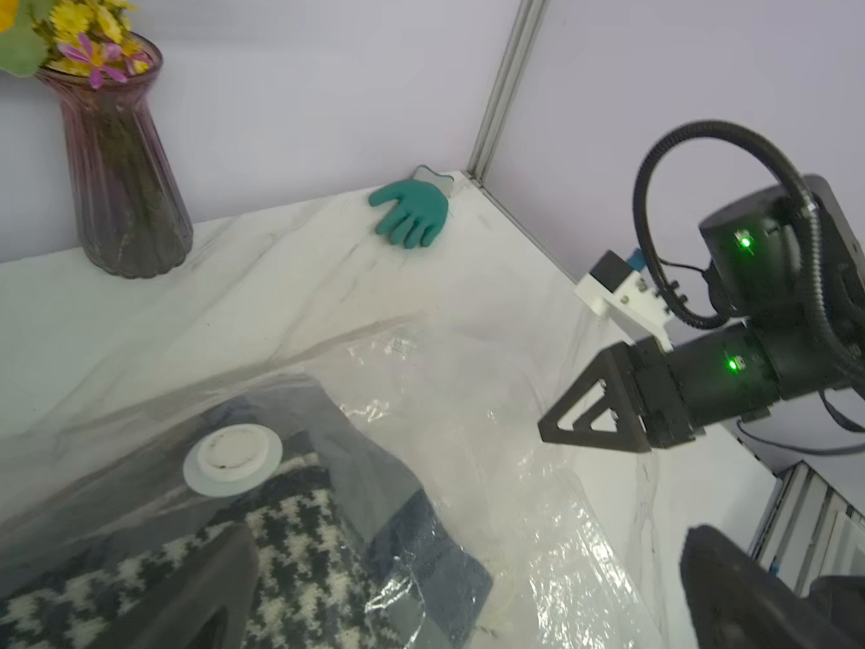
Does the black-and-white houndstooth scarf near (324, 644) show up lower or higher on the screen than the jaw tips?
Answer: Lower.
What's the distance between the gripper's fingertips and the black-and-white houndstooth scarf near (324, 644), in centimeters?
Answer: 19.1 centimeters.
